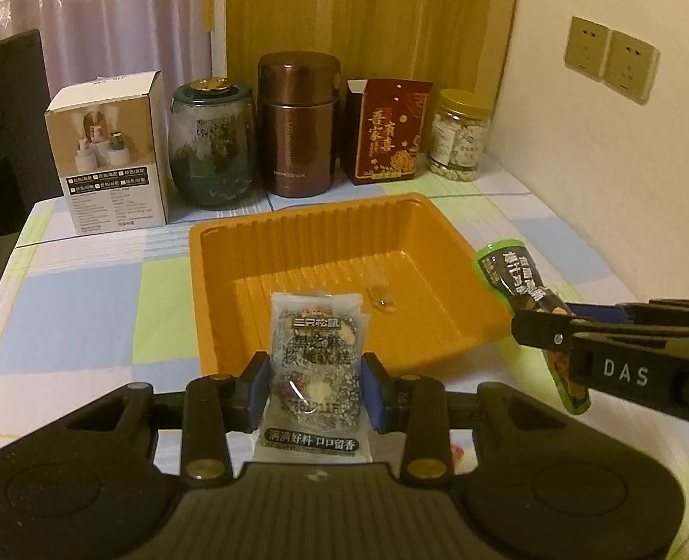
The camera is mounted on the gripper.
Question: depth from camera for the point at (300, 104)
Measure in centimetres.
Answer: About 44.2 cm.

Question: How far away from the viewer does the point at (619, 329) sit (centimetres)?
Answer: About 12.7 cm.

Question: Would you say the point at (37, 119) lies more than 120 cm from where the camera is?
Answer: No.

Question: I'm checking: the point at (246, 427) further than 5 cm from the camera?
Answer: Yes.

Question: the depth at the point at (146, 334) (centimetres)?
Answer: About 32.9 cm.

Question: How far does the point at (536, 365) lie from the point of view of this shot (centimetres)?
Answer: About 35.0 cm.

